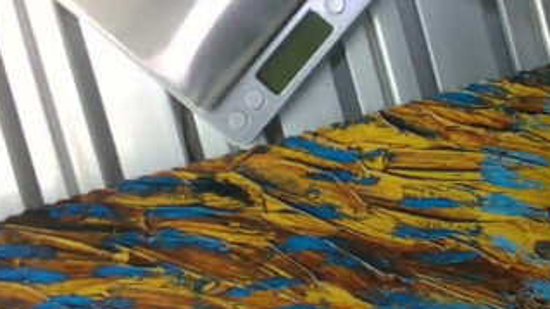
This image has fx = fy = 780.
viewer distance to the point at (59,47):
39 cm
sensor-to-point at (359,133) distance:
37 cm
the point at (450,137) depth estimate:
37 cm
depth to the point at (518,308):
37 cm
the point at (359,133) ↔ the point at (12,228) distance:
17 cm
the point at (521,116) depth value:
37 cm
